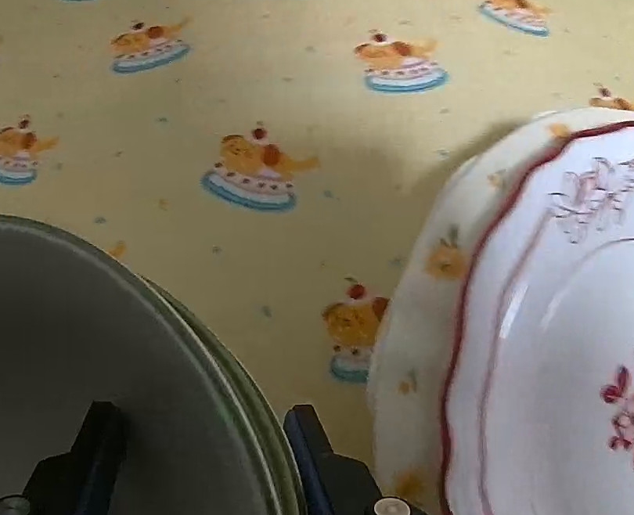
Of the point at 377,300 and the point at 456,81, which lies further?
the point at 456,81

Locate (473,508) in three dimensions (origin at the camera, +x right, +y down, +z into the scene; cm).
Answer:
(4.3, 6.1, 10.6)

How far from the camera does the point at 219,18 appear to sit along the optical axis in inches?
8.27

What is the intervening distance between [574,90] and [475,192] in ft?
0.389

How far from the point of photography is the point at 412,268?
0.134 metres

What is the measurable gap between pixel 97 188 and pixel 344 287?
0.108 metres

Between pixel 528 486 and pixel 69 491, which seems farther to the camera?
pixel 528 486

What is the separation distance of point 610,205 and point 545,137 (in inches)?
1.21

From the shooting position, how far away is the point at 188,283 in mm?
174

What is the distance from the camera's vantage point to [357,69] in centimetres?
20.0

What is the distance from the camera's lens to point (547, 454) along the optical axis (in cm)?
13.2

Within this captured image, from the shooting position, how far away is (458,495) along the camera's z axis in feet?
0.351

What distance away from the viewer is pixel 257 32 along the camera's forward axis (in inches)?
8.15

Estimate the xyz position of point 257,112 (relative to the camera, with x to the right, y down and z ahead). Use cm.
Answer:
(-2.3, -6.0, 19.4)

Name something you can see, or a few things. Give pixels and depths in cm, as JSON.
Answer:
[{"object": "yellow tablecloth", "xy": [285, 72], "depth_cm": 20.0}]

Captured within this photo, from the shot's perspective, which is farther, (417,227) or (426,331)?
(417,227)

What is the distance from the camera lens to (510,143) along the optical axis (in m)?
0.144

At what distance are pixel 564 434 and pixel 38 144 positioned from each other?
0.242m
